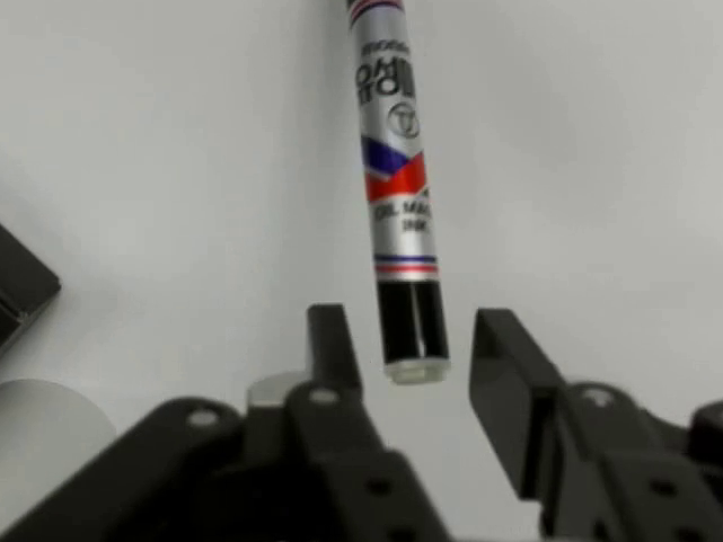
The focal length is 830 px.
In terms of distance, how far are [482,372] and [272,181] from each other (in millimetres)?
128

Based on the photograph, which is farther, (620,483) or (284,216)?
(284,216)

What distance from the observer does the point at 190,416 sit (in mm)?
117

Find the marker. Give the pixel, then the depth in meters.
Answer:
(394, 141), 0.203 meters

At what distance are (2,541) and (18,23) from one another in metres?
0.21

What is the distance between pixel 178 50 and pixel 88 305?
9.9 centimetres

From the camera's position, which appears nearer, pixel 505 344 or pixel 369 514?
pixel 369 514

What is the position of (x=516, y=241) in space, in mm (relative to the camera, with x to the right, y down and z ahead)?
(50, -10, 279)

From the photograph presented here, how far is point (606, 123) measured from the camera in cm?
26.5

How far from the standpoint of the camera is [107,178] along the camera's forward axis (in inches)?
10.87

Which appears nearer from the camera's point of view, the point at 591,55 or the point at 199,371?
the point at 591,55

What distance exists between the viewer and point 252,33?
25.8cm

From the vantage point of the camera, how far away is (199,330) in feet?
0.97

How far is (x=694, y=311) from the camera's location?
0.939 feet

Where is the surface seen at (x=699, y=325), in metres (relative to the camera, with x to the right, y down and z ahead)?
(0.110, 0.018, 0.288)

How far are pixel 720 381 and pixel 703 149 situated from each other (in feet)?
0.27

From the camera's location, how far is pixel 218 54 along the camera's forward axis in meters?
0.26

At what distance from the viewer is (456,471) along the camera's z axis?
31.1cm
